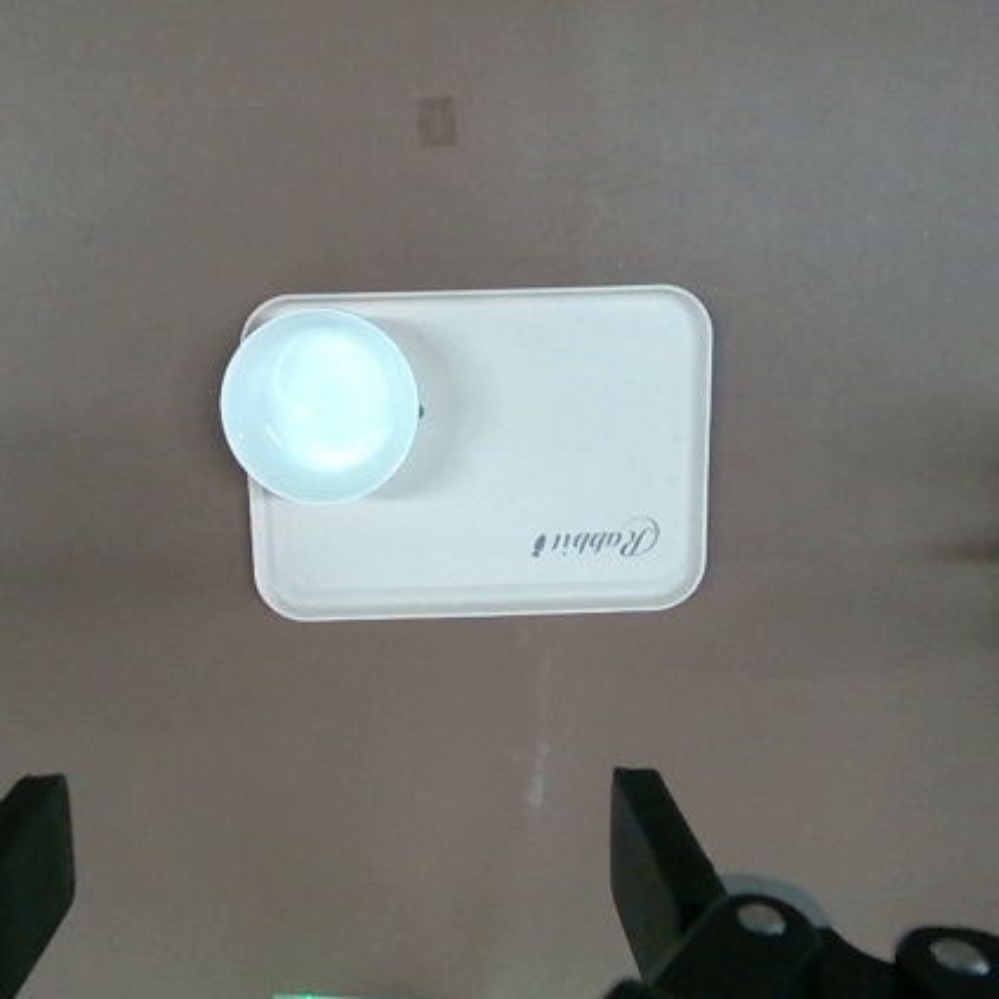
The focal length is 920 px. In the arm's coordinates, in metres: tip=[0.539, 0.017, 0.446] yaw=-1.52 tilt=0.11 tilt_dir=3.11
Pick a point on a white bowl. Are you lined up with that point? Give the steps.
White bowl: at (319, 408)
Where the gripper would land: (392, 416)
Gap right in the picture ≈ -0.048 m
Gap up in the picture ≈ 0.003 m
Picture right, in the arm's axes = (cos(yaw), sin(yaw)) = (cos(-1.52), sin(-1.52)) = (0.051, -0.999)
Picture up, in the arm's axes = (-sin(yaw), cos(yaw)) = (0.999, 0.051)
Move = gap right × picture right + gap up × picture up = -0.048 × (0.051, -0.999) + 0.003 × (0.999, 0.051) = (0.001, 0.048) m
Target = tip + move = (0.539, 0.017) + (0.001, 0.048) = (0.540, 0.065) m
Distance to move = √(0.001² + 0.048²) = 0.048 m
Lined up (within 0.02 m)? 0.048 ≥ 0.02, so no
